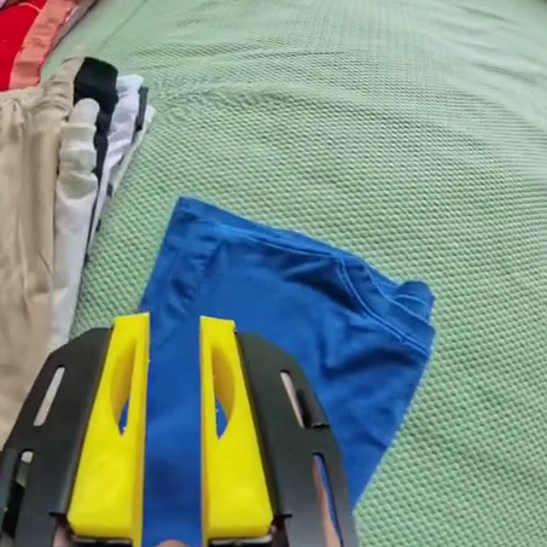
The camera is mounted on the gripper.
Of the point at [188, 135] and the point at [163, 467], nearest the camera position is the point at [163, 467].
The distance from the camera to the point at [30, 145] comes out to 24 cm.
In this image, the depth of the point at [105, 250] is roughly 31 cm.
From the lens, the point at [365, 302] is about 29 cm away.
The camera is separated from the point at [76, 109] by 25 cm.
